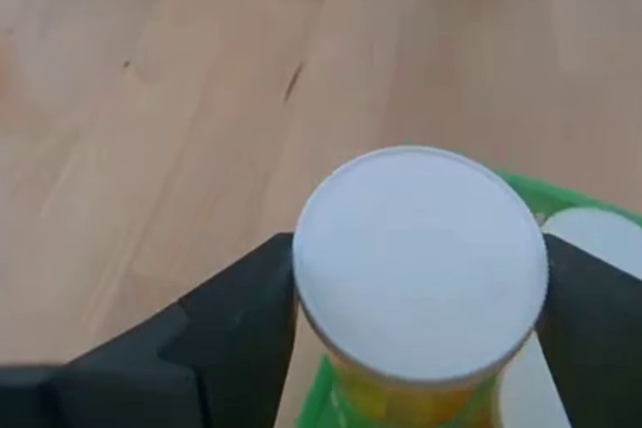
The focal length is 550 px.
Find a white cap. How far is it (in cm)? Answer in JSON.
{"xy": [417, 246], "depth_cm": 9.6}
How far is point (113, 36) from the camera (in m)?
0.296
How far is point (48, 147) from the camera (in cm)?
25.1
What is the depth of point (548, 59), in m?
0.317
